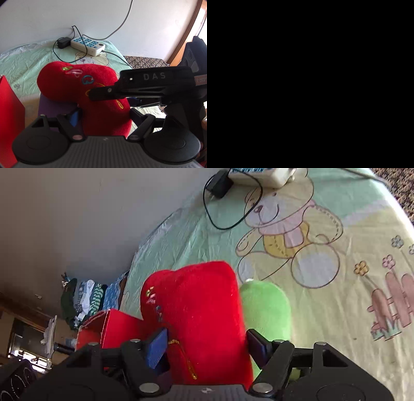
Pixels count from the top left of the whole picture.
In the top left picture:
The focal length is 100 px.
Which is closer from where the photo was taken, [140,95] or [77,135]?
[77,135]

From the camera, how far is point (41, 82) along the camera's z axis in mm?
144

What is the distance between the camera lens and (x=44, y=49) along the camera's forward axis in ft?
1.217

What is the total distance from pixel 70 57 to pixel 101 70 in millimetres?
286

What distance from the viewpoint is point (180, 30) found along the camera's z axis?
707 millimetres

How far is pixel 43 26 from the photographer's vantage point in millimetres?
345

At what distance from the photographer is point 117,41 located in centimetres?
61.7

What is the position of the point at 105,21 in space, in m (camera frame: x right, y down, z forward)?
(-0.004, -0.381, 0.471)

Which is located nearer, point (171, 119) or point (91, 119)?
point (171, 119)

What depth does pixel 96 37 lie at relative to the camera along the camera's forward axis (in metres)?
0.539

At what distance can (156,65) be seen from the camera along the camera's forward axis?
32.63 inches

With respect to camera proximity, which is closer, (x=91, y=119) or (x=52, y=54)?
(x=91, y=119)

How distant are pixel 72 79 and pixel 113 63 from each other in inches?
11.90

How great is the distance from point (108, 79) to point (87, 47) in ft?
1.020

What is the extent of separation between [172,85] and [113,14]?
1.841ft

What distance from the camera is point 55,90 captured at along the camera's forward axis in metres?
0.143

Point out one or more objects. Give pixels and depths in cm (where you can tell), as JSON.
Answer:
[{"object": "red plush toy", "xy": [83, 90], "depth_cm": 14.4}, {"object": "red box", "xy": [8, 113]}, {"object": "patterned bed", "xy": [142, 62], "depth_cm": 77.3}, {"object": "white power strip", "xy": [88, 45], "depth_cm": 40.9}, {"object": "black adapter", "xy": [63, 42], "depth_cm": 39.0}, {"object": "purple block", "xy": [52, 108], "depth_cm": 15.8}]

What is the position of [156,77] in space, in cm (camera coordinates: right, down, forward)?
(4.8, -0.8, 8.3)
